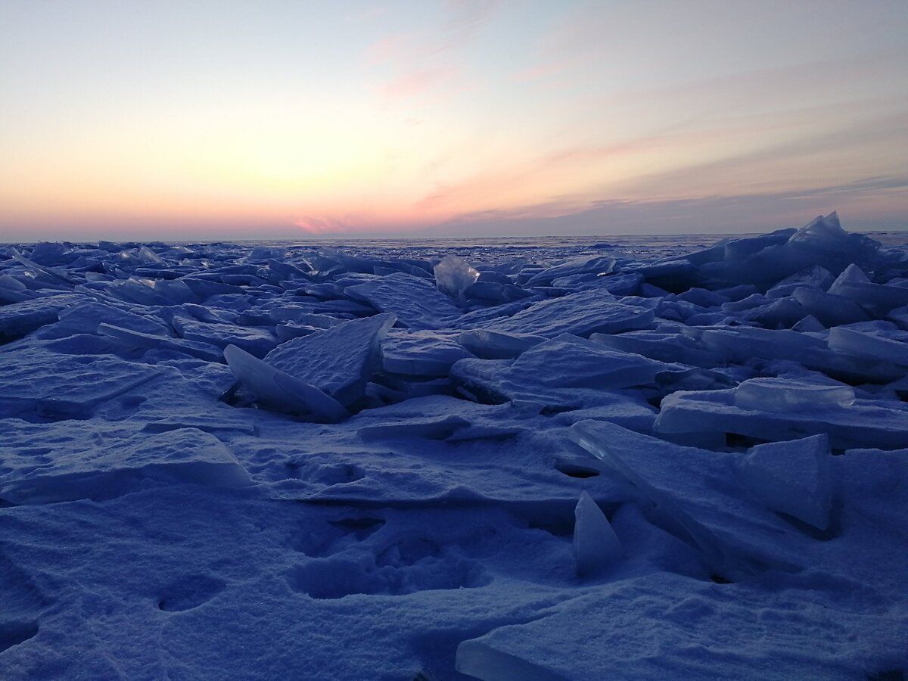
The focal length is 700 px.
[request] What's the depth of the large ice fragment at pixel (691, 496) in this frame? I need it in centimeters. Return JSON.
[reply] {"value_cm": 302.0}
